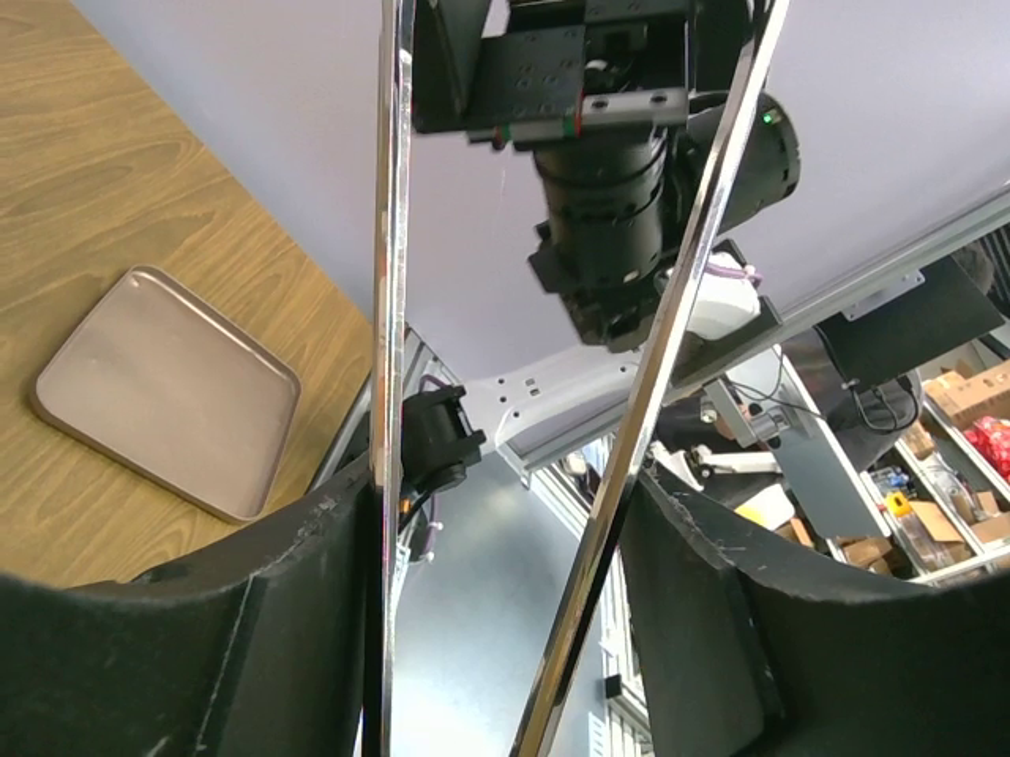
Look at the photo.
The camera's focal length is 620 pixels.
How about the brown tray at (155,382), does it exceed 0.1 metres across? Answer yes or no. Yes
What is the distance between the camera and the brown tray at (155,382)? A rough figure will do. 50 centimetres
